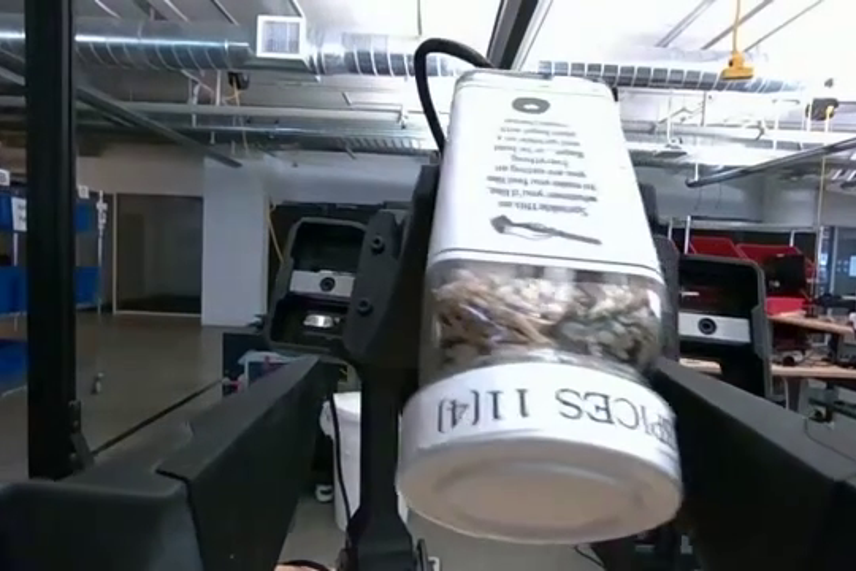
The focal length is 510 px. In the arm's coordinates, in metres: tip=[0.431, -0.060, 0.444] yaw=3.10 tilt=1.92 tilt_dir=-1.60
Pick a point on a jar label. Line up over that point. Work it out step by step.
Jar label: pixel (539, 189)
Going straight down, the gripper lands at: (479, 375)
Gap right in the picture ~ 0.012 m
Gap up in the picture ~ 0.002 m
Picture right, in the arm's axes = (cos(yaw), sin(yaw)) = (cos(3.10), sin(3.10)) = (-0.999, 0.042)
Picture up, in the arm's axes = (-sin(yaw), cos(yaw)) = (-0.042, -0.999)
Move = gap right * picture right + gap up * picture up = 0.012 * (-0.999, 0.042) + 0.002 * (-0.042, -0.999) = (-0.012, -0.001) m
Target = tip + move = (0.431, -0.060) + (-0.012, -0.001) = (0.419, -0.061) m
Distance to move = sqrt((-0.012)**2 + (-0.001)**2) = 0.012 m
Lined up before the move (within 0.02 m)? 0.012 < 0.02, so yes
